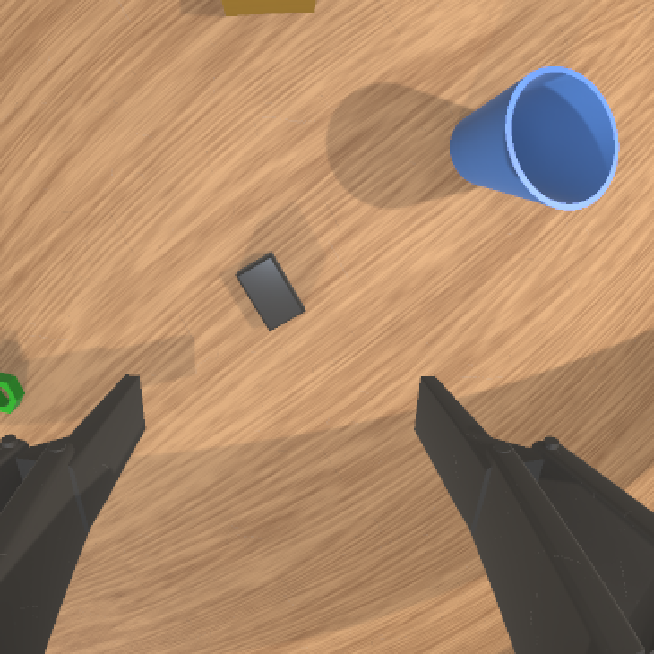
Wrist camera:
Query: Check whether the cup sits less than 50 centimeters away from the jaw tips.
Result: yes
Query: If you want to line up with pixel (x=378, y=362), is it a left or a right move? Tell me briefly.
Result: My answer: right.
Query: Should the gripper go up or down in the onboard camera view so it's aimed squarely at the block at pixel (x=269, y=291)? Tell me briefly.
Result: Move the hand up.
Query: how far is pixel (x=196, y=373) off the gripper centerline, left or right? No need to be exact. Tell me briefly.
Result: 6 centimeters left.
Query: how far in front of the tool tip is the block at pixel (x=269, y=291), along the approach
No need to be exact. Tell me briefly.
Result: I'd say 11 centimeters.
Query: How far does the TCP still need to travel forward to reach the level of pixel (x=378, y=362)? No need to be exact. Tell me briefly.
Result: 13 centimeters from the fingertips.
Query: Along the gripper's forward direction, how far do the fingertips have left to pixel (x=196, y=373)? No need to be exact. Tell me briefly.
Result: 13 centimeters in the pointing direction.
